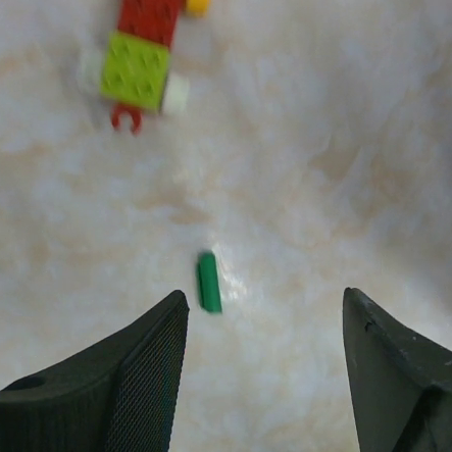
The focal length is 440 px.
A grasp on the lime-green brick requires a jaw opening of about 3.2 centimetres.
